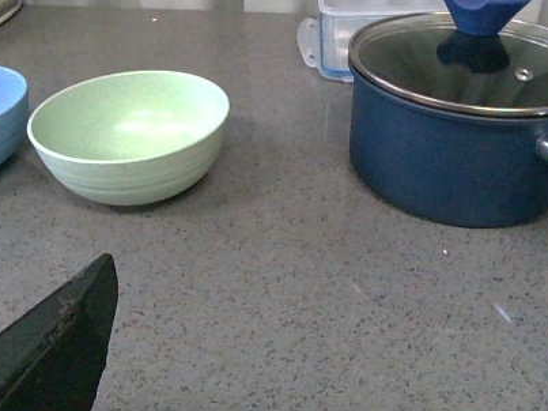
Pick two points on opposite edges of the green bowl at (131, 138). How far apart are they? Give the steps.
Real span ≈ 12.4 cm
Edge pixels: (30, 138), (222, 138)
Apparent span = 222 - 30 = 192 px
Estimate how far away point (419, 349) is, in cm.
27.0
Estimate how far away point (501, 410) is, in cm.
24.2
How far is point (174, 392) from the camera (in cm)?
25.0
